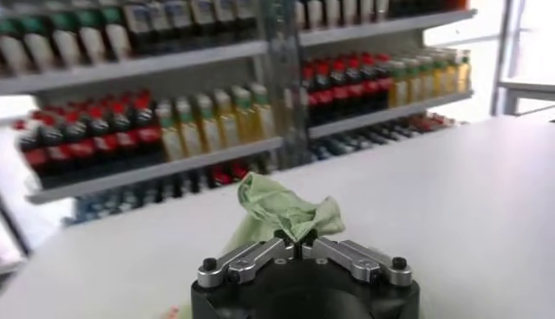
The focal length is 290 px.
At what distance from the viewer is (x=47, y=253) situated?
19.41 inches

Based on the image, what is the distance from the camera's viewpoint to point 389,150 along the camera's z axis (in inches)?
27.33

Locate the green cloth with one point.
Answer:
(282, 208)

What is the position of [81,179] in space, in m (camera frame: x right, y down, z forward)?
(-0.677, 0.051, 0.978)

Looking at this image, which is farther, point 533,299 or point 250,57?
point 250,57

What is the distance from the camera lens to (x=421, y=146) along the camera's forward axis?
0.70 m

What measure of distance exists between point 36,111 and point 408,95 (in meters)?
1.48

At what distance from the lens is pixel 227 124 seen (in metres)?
1.07

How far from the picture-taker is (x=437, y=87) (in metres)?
1.31

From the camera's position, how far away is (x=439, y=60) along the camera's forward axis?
4.163 ft

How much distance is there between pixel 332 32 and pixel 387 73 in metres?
0.30

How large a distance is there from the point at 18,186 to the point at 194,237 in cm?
146.1

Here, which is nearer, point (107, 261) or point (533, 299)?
point (533, 299)

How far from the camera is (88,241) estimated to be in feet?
1.68

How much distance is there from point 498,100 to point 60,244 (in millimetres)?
1646

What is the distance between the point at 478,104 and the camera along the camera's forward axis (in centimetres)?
203.7

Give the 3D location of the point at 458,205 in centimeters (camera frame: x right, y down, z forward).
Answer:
(29.6, 6.7, 46.4)
